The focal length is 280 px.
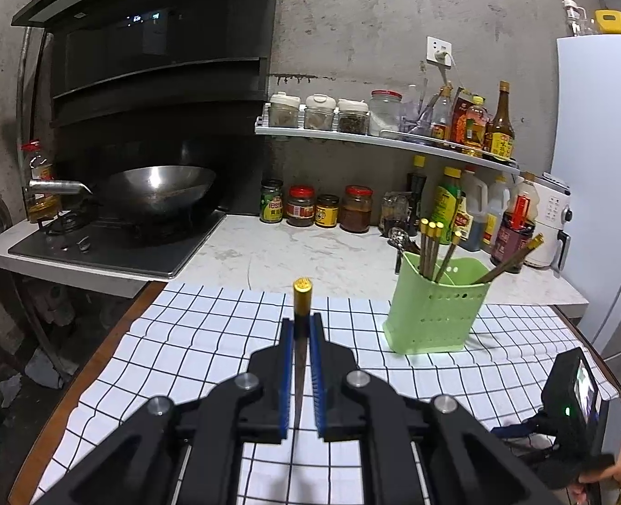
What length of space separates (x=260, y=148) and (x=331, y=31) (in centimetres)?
43.2

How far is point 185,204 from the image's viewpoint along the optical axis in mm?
636

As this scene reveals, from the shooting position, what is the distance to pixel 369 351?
1.281 ft

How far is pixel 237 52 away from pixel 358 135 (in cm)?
42.1

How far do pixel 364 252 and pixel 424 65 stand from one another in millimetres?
619

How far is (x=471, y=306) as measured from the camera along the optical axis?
363 mm

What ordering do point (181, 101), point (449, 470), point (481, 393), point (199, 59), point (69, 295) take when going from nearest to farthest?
point (449, 470)
point (481, 393)
point (199, 59)
point (181, 101)
point (69, 295)

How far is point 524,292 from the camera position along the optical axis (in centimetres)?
58.6

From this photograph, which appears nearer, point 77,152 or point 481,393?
point 481,393

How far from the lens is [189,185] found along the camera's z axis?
74.2 centimetres

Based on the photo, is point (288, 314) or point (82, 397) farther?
point (288, 314)

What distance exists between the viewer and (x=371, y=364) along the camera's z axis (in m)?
0.37

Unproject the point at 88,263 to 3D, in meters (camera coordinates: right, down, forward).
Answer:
(-0.531, 0.023, 0.521)

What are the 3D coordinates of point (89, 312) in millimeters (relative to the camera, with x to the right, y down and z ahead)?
(-992, 268, 961)

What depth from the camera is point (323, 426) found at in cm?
6.5

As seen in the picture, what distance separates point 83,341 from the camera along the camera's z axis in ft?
3.11

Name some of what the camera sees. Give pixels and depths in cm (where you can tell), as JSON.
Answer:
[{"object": "spice shelf", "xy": [371, 140], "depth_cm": 66.3}, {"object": "green utensil holder", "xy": [436, 316], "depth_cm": 36.2}, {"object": "gold-capped chopstick", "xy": [301, 297], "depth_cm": 10.9}, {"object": "white checked cloth", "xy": [190, 348], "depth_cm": 35.4}, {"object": "wok", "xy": [158, 188]}, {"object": "white fridge", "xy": [609, 178]}]

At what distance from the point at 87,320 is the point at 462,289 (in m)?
1.40
